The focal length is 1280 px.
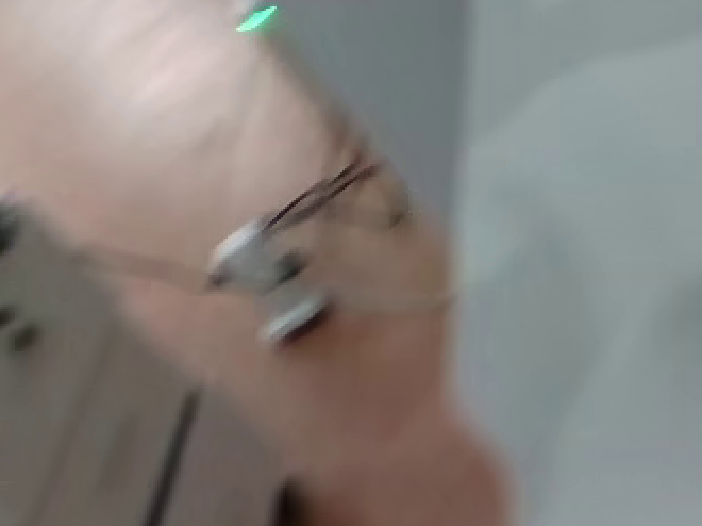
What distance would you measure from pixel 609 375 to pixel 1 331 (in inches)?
40.11

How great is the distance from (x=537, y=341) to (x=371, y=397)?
131.4 centimetres

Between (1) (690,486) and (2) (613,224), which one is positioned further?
(2) (613,224)

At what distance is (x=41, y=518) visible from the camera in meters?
1.27

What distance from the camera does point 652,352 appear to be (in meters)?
0.39

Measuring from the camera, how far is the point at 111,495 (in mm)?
1369

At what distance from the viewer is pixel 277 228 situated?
7.122 feet

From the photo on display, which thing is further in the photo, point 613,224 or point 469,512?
point 469,512

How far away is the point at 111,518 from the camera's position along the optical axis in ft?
4.45

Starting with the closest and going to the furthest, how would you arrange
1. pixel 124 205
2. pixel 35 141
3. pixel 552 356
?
pixel 552 356 < pixel 124 205 < pixel 35 141

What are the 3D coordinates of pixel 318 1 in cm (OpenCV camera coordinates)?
(-2.0, -16.4, 80.7)

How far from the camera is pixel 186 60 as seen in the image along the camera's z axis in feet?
9.71

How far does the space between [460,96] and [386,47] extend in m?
0.06

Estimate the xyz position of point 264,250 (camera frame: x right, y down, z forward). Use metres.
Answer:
(-0.125, -0.019, 1.887)

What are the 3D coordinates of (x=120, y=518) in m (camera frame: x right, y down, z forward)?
(-0.239, 0.266, 1.369)

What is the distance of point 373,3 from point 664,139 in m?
0.37

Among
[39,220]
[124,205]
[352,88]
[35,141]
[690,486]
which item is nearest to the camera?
[690,486]

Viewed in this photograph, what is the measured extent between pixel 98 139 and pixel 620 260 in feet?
8.35

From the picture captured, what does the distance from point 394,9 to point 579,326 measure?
1.405 feet

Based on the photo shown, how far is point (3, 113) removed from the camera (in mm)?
3338

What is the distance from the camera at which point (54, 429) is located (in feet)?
4.37

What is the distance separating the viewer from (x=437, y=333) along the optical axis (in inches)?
68.85

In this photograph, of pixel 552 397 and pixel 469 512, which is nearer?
pixel 552 397
